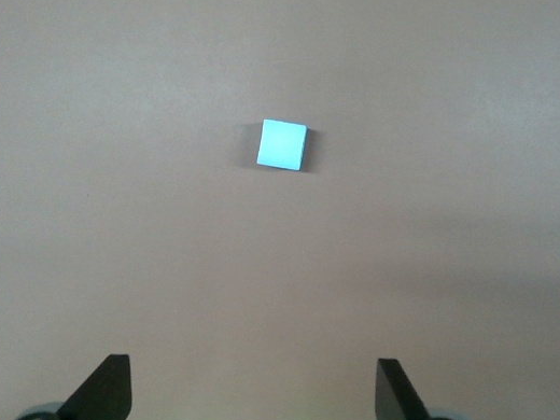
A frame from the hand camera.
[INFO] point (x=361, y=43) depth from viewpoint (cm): 60
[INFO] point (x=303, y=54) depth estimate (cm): 61
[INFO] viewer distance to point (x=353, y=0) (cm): 59
